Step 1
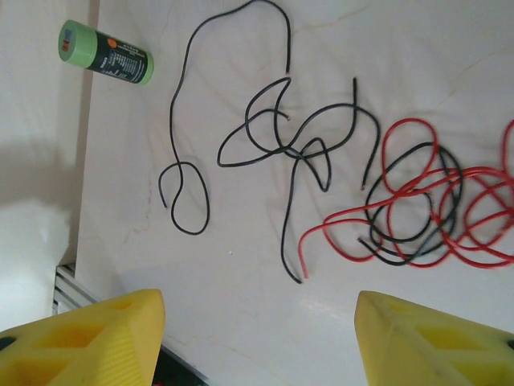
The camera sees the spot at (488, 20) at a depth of 22 cm.
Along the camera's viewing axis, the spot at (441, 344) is 7 cm out.
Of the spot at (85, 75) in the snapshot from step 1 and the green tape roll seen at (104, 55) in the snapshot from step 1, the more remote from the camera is the spot at (85, 75) in the snapshot from step 1.
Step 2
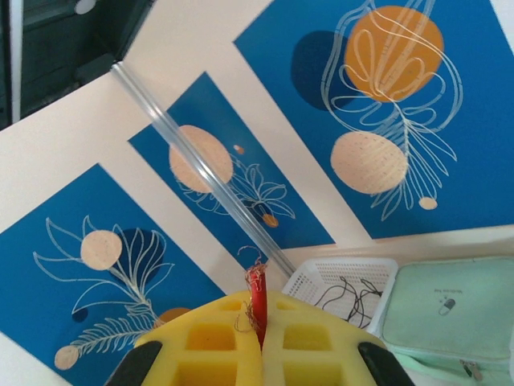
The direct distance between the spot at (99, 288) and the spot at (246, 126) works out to 57 cm.
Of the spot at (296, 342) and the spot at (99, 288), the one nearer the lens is the spot at (296, 342).
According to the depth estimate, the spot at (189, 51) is 77 cm from the camera.
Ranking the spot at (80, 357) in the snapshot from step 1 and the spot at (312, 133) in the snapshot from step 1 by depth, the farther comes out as the spot at (312, 133) in the snapshot from step 1.
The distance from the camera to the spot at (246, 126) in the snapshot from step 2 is 84 cm.
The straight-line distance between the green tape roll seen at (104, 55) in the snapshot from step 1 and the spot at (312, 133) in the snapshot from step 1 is 28 cm.
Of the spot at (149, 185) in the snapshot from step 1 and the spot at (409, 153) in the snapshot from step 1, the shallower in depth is the spot at (409, 153) in the snapshot from step 1.
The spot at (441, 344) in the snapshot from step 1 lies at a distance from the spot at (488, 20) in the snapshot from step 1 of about 25 cm.
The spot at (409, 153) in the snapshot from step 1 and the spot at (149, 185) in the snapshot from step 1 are 34 cm apart.
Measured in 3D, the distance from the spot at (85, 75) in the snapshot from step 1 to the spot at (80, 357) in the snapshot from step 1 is 67 cm.
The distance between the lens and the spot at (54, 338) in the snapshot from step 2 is 73 cm.
